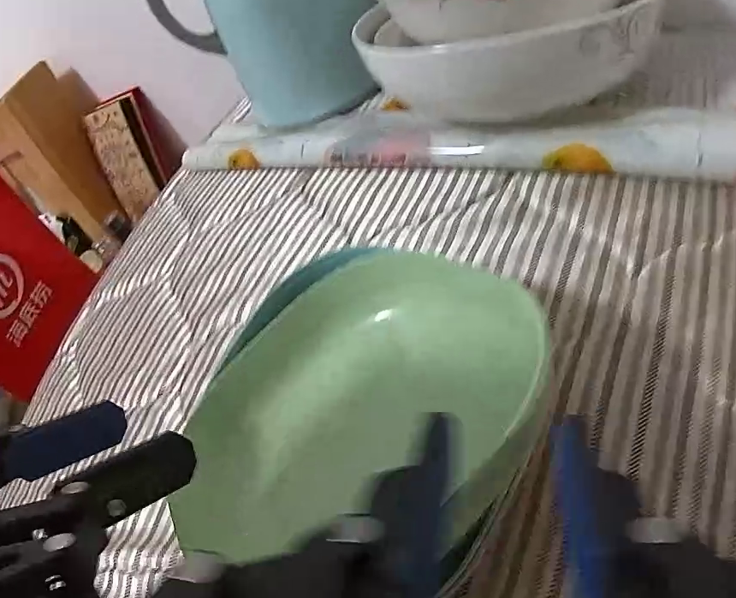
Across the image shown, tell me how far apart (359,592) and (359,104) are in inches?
14.98

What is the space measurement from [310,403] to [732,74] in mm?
322

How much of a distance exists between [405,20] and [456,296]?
17.8cm

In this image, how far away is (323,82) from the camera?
37.9 cm

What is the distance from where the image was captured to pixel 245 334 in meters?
0.23

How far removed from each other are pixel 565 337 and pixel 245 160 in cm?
28.0

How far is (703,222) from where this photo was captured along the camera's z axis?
0.21 m

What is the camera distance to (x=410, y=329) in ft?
0.64

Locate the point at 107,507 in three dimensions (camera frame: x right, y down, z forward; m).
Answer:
(-0.079, 0.057, 0.131)

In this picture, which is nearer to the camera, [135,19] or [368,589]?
[368,589]

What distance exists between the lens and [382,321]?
20.3 cm

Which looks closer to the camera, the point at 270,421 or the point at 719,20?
the point at 270,421

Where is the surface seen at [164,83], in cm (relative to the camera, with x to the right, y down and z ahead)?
(-30.3, -29.3, 66.5)

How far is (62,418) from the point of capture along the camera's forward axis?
181 millimetres

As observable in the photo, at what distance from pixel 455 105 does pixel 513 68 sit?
0.04 meters

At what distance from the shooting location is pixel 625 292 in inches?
8.19

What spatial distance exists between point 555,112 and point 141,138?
0.65m

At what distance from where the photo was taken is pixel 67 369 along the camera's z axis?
0.36m

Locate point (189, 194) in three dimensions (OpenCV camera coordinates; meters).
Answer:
(-0.155, -0.086, 0.426)

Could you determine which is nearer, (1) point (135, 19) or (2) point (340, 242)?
(2) point (340, 242)

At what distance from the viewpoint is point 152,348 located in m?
0.32

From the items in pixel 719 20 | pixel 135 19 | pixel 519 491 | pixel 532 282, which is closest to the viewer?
pixel 519 491

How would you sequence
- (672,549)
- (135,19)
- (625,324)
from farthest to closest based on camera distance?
(135,19) → (625,324) → (672,549)
